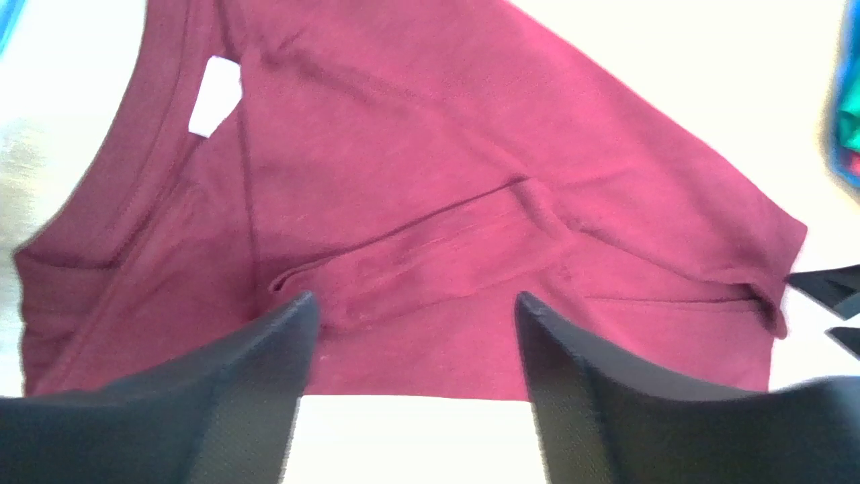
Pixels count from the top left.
Q: Along the gripper's forward direction, how far do the fingertips have left to the small white neck label? Use centimetres.
A: 9.5 cm
Q: How should I move, left or right, to get my gripper in line with the small white neck label?
A: left
